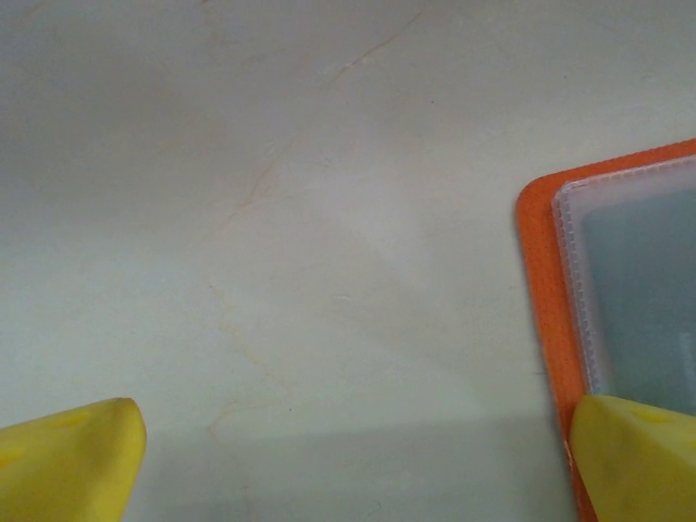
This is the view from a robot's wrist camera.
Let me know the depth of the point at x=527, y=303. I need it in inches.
3.9
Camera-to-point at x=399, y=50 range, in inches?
4.1
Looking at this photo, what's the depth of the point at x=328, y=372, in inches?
4.3
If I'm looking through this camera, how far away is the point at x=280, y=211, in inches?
4.4
